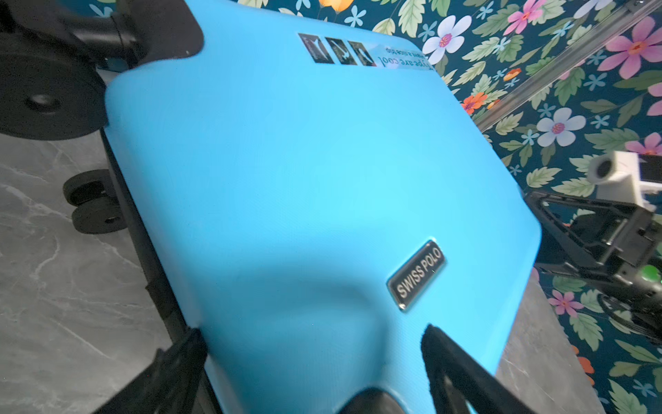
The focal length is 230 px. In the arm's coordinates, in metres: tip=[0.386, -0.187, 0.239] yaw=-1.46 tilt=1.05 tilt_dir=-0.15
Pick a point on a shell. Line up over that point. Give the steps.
Shell: at (304, 179)
Going straight down, the gripper lands at: (316, 342)
Error right in the picture ≈ -0.010 m
Error up in the picture ≈ 0.069 m
Picture right, in the arm's axes = (cos(yaw), sin(yaw)) = (cos(-1.46), sin(-1.46)) = (0.111, -0.994)
Picture up, in the arm's axes = (-sin(yaw), cos(yaw)) = (0.994, 0.111)
Move = error right · picture right + error up · picture up = -0.010 · (0.111, -0.994) + 0.069 · (0.994, 0.111) = (0.067, 0.018) m
Goal = tip + move = (0.386, -0.187) + (0.067, 0.018) = (0.453, -0.169) m
Distance to move = √(0.067² + 0.018²) = 0.069 m
Already lined up (within 0.02 m)? 0.069 ≥ 0.02, so no
